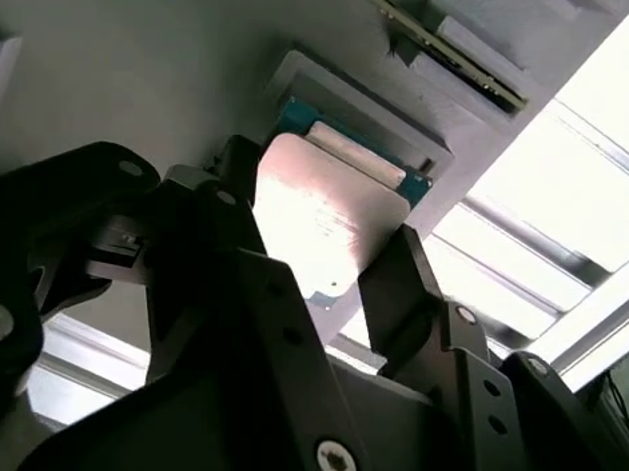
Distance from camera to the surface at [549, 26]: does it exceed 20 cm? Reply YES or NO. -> NO
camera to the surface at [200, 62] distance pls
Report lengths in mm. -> 154 mm
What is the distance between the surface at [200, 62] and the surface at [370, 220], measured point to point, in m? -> 0.068 m
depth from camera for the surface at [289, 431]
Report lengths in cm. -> 6.2 cm
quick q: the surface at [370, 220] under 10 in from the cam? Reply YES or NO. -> YES
